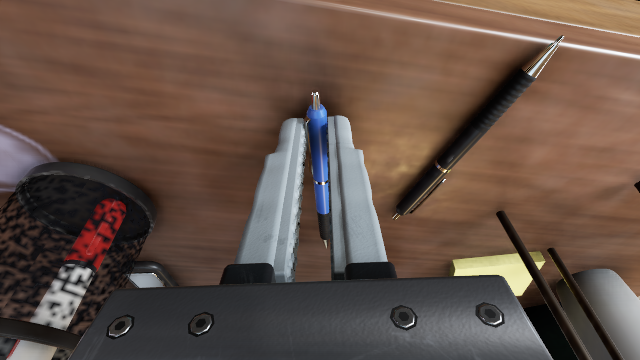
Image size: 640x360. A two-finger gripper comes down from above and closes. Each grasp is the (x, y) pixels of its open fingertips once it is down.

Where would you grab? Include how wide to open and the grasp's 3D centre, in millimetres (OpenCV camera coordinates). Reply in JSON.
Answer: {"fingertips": [[431, 139], [475, 153]], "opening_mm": 31, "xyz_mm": [79, -19, 183]}

